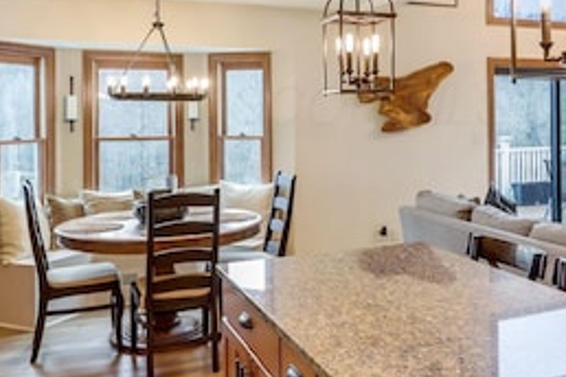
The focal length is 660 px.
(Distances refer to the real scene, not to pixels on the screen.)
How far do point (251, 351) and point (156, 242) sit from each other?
1.75 meters

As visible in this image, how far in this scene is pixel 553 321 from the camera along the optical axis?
6.12 feet

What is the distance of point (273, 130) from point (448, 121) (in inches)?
68.0

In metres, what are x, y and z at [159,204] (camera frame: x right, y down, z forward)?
(-0.67, 0.07, 3.88)

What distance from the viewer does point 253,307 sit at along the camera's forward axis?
2268 millimetres

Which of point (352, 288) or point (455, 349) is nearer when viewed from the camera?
point (455, 349)

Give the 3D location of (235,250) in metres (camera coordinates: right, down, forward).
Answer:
(-0.32, 0.44, 5.13)

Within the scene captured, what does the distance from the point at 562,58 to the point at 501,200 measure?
3418 millimetres

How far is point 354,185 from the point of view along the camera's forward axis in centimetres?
607

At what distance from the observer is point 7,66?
5530mm

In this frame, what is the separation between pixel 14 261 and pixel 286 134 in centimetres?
230

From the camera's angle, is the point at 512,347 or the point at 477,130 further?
the point at 477,130

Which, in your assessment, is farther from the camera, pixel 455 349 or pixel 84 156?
pixel 84 156

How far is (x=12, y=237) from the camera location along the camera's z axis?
17.2ft

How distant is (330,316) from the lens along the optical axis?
1.99 m

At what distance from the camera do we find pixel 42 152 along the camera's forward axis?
5.81 metres

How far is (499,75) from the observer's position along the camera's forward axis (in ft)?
21.2

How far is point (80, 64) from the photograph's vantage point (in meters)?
5.90

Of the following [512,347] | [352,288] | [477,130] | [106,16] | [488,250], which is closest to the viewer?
[512,347]

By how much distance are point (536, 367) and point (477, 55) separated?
5252 millimetres

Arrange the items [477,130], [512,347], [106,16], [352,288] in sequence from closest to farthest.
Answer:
[512,347]
[352,288]
[106,16]
[477,130]

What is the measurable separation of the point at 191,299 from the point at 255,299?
6.62 ft

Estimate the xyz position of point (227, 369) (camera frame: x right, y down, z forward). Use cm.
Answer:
(-20, 69, 275)
